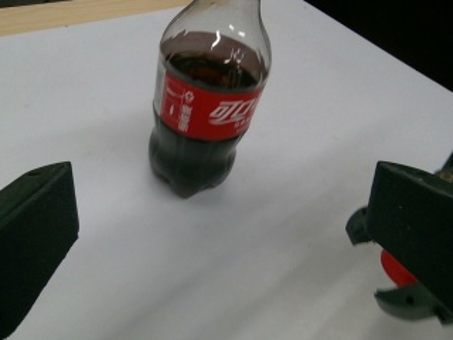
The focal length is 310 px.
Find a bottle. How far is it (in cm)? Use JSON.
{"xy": [214, 44], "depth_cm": 15.0}
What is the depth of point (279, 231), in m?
0.227
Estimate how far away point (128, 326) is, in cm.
17.0
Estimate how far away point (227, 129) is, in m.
0.173
